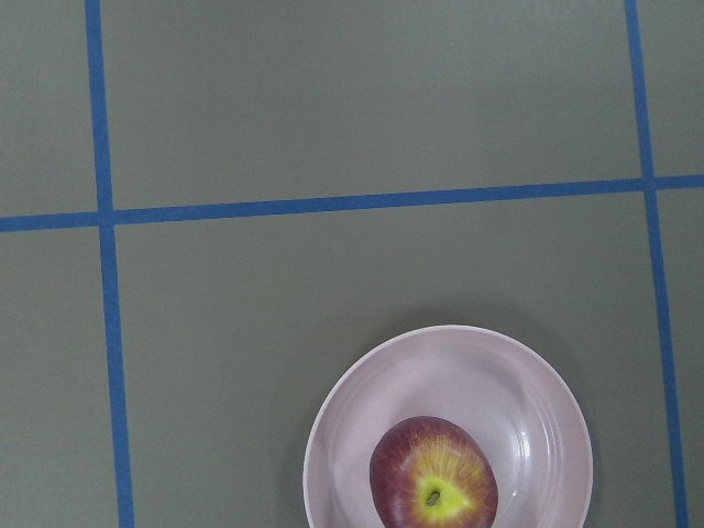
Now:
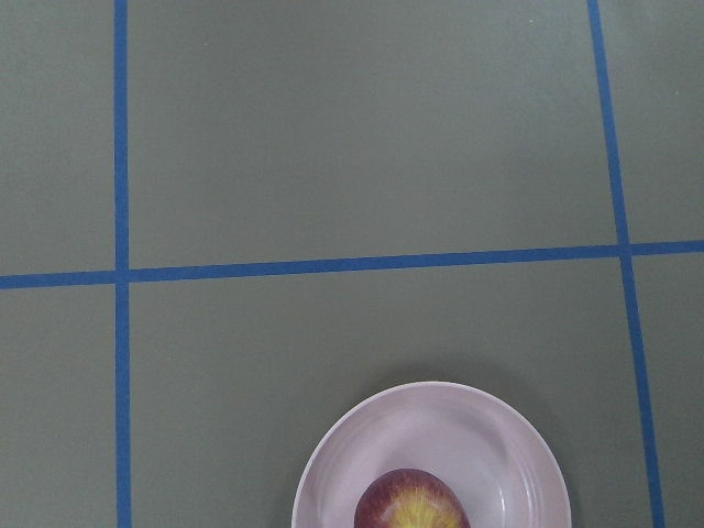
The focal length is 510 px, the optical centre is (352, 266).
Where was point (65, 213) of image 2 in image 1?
[37, 149]
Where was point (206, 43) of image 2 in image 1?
out of view
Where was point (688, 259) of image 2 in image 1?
out of view
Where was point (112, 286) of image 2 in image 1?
[96, 229]
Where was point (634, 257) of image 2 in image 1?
[659, 192]
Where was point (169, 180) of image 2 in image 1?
[154, 110]
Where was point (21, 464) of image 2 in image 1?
[7, 424]
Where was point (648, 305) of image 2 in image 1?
[672, 241]
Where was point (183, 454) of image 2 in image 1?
[183, 408]
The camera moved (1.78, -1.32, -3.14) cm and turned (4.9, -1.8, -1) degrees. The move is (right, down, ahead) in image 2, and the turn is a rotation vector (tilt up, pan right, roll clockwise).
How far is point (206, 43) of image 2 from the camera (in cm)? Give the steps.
In image 1: out of view, so can't triangulate
Estimated depth ≈ 42.2 cm
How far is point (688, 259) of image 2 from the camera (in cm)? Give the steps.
In image 1: out of view, so can't triangulate
Estimated depth ≈ 42.9 cm
